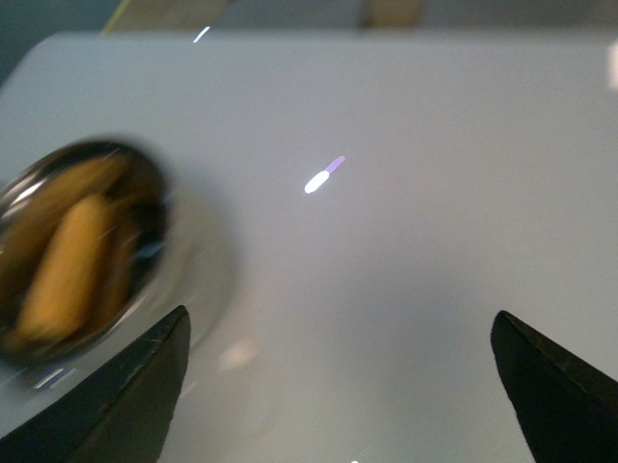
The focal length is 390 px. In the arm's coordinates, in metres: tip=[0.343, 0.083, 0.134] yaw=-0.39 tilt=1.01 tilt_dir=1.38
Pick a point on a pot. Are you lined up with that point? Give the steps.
Pot: at (76, 250)
Spot straight below the gripper: (410, 397)
Error right in the image ≈ -0.293 m
Error up in the image ≈ 0.125 m
Image right, in the arm's axes = (cos(yaw), sin(yaw)) = (cos(-0.39), sin(-0.39)) = (0.925, -0.380)
Image up, in the arm's axes = (-sin(yaw), cos(yaw)) = (0.380, 0.925)
Move = error right × image right + error up × image up = -0.293 × (0.925, -0.380) + 0.125 × (0.380, 0.925) = (-0.224, 0.227) m
Target = tip + move = (0.343, 0.083) + (-0.224, 0.227) = (0.119, 0.310) m
Distance to move = √((-0.224)² + 0.227²) = 0.319 m
Lined up (within 0.02 m)? 0.319 ≥ 0.02, so no
